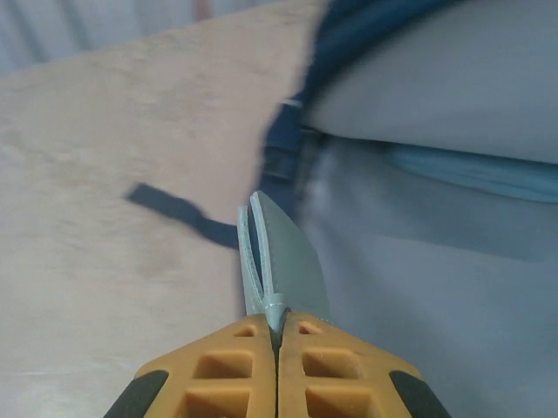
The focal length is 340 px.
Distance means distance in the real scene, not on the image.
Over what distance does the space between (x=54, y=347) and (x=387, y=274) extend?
27.2cm

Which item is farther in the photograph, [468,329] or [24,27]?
[24,27]

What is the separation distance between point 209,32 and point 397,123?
465 millimetres

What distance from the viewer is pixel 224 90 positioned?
47.8 centimetres

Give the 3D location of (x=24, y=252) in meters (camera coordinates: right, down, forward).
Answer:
(-0.234, 0.042, 0.316)

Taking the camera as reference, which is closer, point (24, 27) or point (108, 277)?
point (108, 277)

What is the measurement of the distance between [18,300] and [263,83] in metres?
0.382

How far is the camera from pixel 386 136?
253mm

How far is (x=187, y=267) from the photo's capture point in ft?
1.013

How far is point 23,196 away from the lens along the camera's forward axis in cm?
35.7

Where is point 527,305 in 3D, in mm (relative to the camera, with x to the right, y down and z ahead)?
(194, 76, 263)

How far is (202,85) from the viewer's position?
48.4 cm

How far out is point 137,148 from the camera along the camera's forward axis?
0.404 metres

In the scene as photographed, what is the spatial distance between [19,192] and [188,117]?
205mm

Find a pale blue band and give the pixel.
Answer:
(475, 172)

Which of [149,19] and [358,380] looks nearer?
[358,380]

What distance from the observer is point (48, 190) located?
14.27 inches

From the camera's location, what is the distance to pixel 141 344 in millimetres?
268
